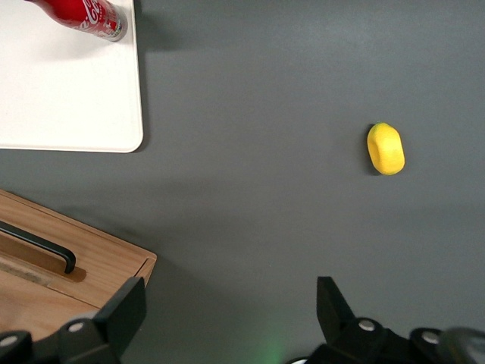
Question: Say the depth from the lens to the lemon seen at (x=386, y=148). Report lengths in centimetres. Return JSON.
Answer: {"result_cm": 44.1}

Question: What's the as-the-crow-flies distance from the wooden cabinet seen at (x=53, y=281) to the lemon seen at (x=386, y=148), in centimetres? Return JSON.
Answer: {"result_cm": 52.3}

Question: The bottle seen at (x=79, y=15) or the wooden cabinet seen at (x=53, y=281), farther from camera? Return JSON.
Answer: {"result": "wooden cabinet"}

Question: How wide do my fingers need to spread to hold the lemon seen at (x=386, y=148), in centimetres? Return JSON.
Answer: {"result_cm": 5.1}

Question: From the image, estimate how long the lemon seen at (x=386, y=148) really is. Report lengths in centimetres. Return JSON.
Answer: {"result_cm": 8.3}

